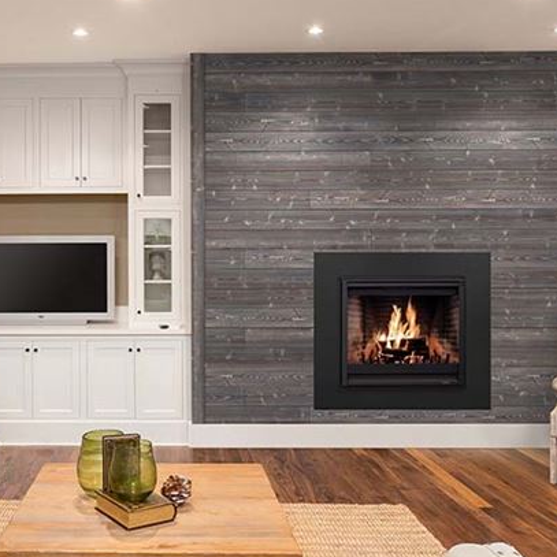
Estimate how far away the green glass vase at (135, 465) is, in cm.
265.4
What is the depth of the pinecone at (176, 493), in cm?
286.3
